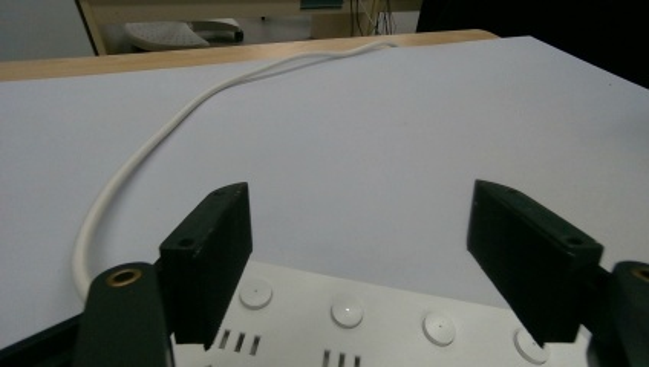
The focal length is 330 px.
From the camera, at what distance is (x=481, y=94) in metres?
0.41

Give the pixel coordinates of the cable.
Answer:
[153, 144]

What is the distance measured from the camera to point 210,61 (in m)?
0.42

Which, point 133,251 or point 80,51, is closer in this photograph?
point 133,251

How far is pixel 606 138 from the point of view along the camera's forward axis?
362 millimetres

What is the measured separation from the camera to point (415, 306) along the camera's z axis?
155 millimetres

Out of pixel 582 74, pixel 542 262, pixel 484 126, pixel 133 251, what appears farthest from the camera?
pixel 582 74

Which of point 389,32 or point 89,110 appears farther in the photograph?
point 389,32

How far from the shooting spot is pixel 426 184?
271mm

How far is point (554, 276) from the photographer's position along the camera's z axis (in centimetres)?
7.0

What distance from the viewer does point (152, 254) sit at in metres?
0.19

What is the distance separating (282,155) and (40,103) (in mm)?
223

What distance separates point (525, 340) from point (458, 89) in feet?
1.09

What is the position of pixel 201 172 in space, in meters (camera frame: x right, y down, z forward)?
(-0.093, -0.009, 0.251)

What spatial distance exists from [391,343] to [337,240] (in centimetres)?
8.6

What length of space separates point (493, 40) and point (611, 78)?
18.3 cm

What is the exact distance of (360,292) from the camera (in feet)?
0.52

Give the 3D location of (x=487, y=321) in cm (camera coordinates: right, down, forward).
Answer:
(7.6, 6.4, 15.3)
